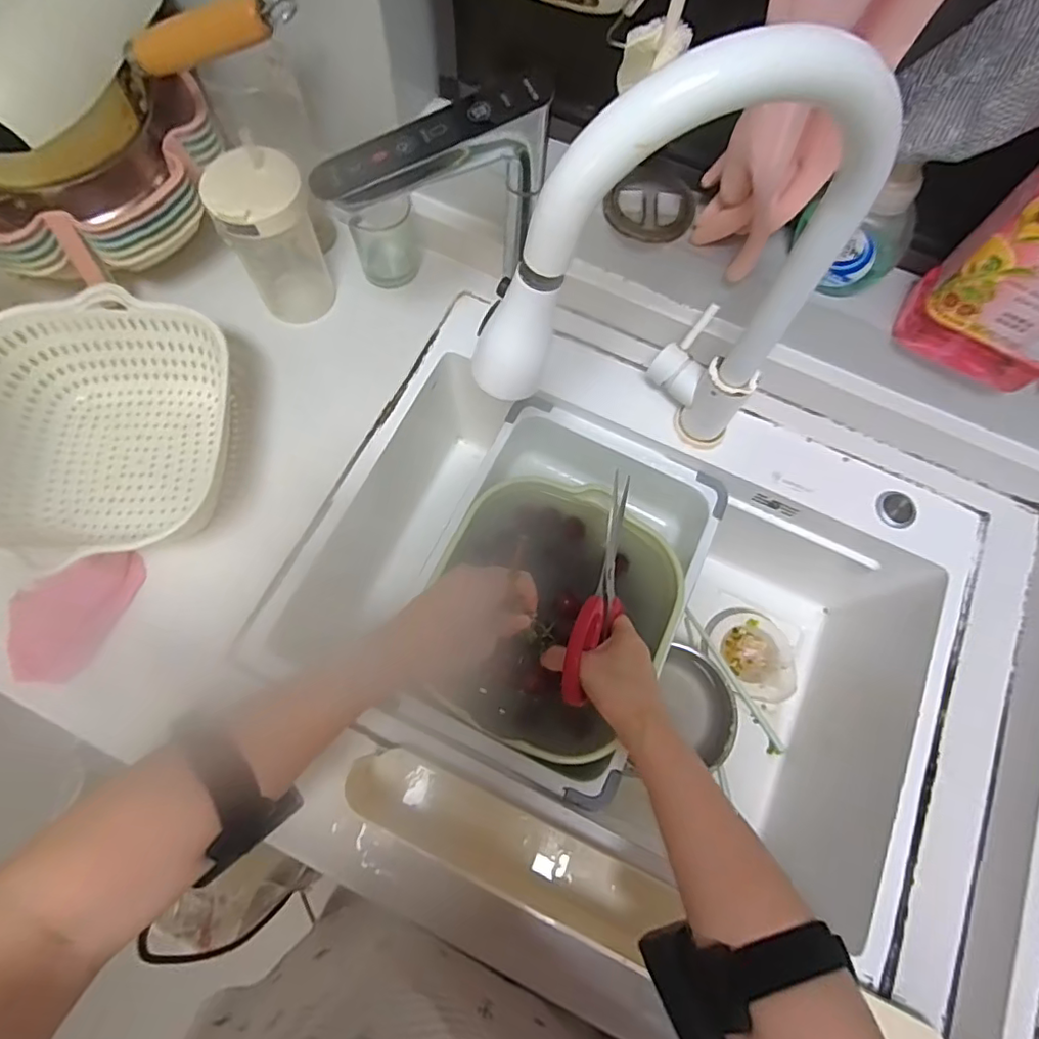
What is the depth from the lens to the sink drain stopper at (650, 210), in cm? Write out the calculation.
Edges: (602, 205), (697, 205)
True size across the line of sight ≈ 8.7 cm
Size in the image = 697 - 602 = 95 px
Focal length ≈ 580 px
Depth = focal length * true size / size in the image = 580 * 8.7 / 95 = 53.1 cm
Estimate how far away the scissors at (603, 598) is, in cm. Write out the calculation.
Edges: (629, 481), (565, 701)
True size across the line of sight ≈ 19.2 cm
Size in the image = sqrt((629 - 565)^2 + (701 - 481)^2) = 229 px
Depth = focal length * true size / size in the image = 580 * 19.2 / 229 = 48.6 cm
